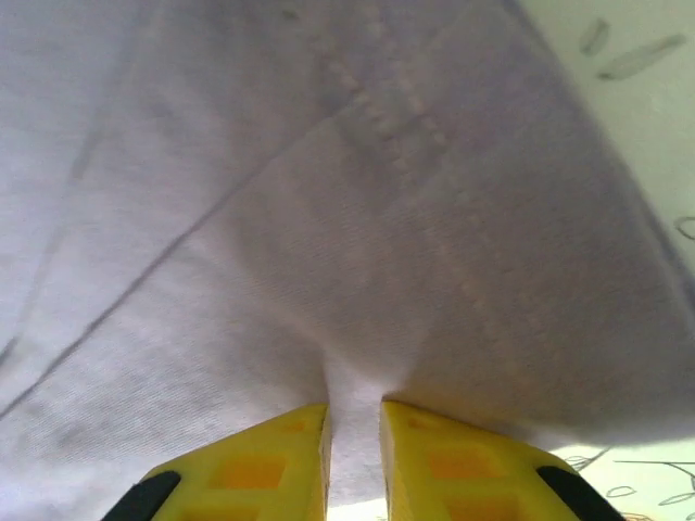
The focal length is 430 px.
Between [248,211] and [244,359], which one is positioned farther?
[244,359]

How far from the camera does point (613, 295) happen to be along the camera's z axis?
7.3cm

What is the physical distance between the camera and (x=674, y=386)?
81mm

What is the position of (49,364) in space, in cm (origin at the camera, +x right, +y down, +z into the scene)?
(-8.9, 3.1, 12.3)

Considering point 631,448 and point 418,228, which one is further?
point 631,448

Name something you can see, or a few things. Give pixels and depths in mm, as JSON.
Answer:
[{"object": "purple t-shirt", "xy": [327, 218], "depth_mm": 76}]

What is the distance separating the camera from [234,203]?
0.257 feet

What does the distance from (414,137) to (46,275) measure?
0.311 feet

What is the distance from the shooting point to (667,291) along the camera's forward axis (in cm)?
7.0

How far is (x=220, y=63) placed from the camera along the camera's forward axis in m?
0.06

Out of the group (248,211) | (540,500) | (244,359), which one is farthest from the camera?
(244,359)

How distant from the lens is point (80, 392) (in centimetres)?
12.5

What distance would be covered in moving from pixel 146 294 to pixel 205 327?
1.6 centimetres

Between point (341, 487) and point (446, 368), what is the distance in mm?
61

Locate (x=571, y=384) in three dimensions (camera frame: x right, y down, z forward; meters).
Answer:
(0.045, 0.025, 0.086)

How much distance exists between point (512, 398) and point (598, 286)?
0.03 m

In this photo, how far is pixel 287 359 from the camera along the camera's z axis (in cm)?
9.9

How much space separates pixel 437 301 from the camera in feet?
0.27
